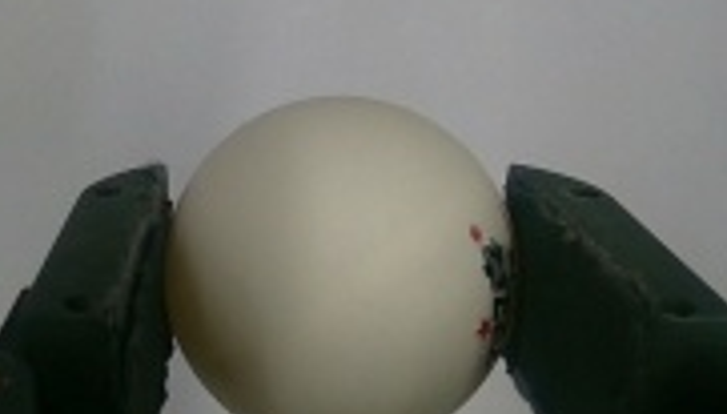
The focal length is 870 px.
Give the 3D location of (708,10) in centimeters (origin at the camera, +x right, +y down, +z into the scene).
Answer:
(10.3, -6.0, 27.5)

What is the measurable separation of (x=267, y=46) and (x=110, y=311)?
0.218m

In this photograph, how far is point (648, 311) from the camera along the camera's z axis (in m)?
0.066

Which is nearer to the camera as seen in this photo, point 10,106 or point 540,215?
point 540,215

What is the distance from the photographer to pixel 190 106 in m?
0.275

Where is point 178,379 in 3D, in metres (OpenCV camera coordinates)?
(-0.058, 0.054, 0.269)

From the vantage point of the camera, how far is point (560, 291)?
0.263 ft

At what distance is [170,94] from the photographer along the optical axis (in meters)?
0.275

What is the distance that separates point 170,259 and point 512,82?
0.202 meters

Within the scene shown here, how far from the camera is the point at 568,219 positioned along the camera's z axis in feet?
0.266

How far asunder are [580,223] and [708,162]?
0.209 metres

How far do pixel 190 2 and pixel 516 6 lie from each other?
10.3 cm

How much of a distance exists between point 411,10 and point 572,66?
52 millimetres

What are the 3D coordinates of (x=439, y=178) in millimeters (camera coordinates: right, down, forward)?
(7, -3, 85)

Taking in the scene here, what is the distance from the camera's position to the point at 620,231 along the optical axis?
3.12 inches

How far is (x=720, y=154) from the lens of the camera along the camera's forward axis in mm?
272

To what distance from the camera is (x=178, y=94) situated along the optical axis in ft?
0.902

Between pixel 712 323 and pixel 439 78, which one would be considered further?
pixel 439 78

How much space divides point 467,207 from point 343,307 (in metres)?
0.016

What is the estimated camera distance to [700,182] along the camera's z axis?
0.271 metres

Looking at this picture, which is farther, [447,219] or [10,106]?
[10,106]
